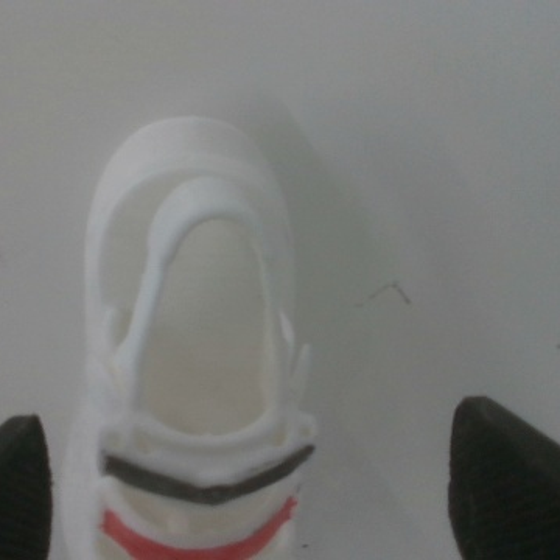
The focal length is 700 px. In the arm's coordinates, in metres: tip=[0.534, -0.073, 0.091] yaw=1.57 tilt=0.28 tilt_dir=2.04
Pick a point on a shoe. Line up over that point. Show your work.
Shoe: at (199, 374)
Going straight down, the gripper lands at: (211, 380)
Error right in the image ~ -0.002 m
Error up in the image ~ 0.000 m
Image right, in the arm's axes = (cos(yaw), sin(yaw)) = (cos(1.57), sin(1.57)) = (0.001, 1.000)
Image up, in the arm's axes = (-sin(yaw), cos(yaw)) = (-1.000, 0.001)
Move = error right * image right + error up * image up = -0.002 * (0.001, 1.000) + 0.000 * (-1.000, 0.001) = (0.000, -0.002) m
New position = tip + move = (0.534, -0.073) + (0.000, -0.002) = (0.534, -0.075) m
Length of the move = sqrt(0.000**2 + (-0.002)**2) = 0.002 m
Already lined up (within 0.02 m)? 0.002 < 0.02, so yes
